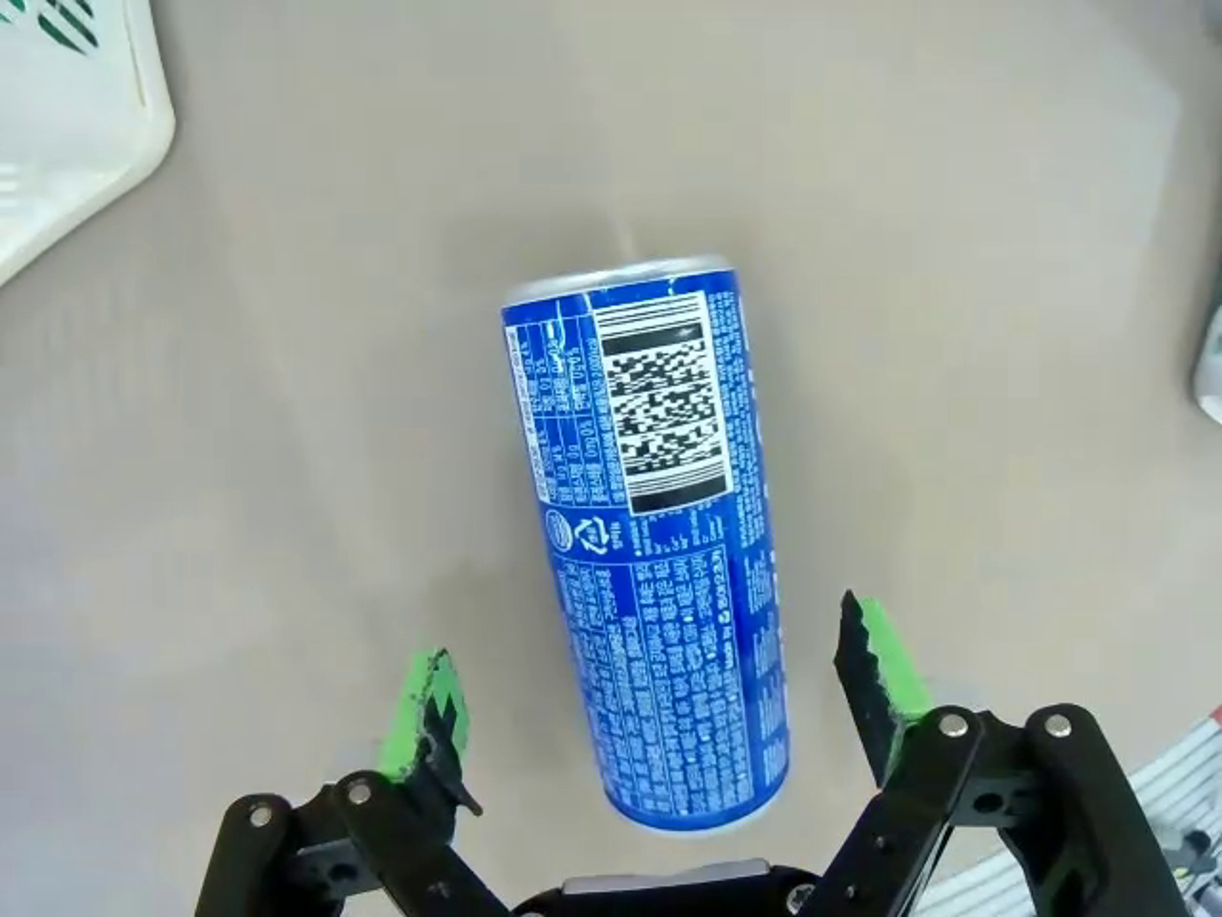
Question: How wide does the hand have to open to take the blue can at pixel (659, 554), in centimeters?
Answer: 4.9

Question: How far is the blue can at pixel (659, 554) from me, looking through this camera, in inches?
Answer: 5.3

